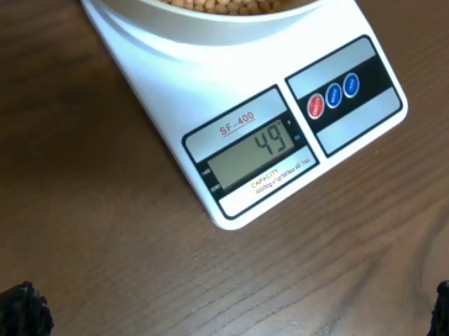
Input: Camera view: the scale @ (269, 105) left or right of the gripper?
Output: right
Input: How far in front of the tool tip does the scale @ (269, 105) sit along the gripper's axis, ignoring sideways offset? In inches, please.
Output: 6.3 inches
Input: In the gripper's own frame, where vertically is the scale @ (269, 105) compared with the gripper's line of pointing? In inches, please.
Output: 0.1 inches up
